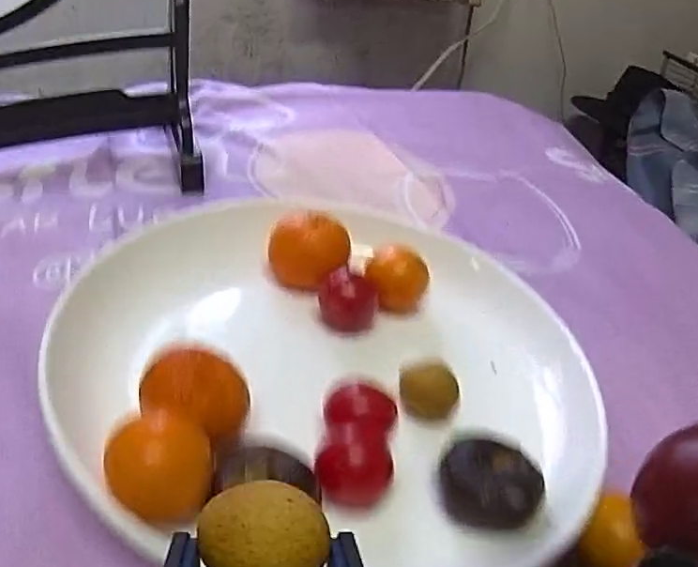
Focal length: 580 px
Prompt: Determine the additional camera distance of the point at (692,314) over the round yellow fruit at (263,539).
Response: 29.0 cm

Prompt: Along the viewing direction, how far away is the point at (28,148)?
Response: 44.4 cm

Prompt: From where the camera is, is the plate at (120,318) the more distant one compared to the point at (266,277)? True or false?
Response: False

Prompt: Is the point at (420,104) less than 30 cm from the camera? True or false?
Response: False

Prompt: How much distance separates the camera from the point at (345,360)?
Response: 28.5 cm

